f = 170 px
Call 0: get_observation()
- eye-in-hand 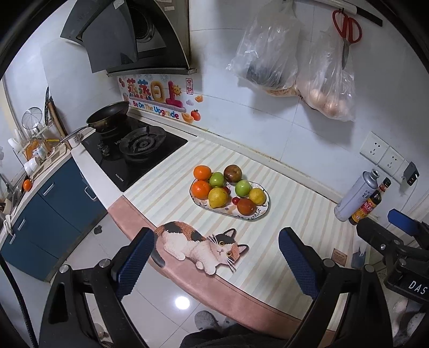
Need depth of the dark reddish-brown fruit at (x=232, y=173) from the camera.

About 541 millimeters from the camera.

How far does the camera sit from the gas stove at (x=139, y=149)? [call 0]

About 705 millimeters from the camera.

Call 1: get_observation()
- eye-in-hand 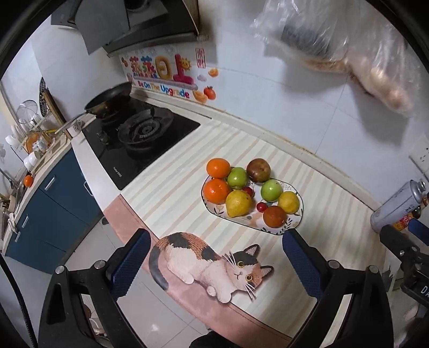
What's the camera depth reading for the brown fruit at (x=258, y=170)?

The brown fruit at (x=258, y=170) sits about 393 millimeters away.

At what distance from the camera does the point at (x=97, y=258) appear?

1025 millimeters.

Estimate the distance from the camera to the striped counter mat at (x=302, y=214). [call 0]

It's 525 millimeters away.

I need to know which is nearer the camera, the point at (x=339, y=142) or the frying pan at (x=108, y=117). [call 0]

That would be the point at (x=339, y=142).

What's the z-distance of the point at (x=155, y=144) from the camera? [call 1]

Its depth is about 579 millimeters.

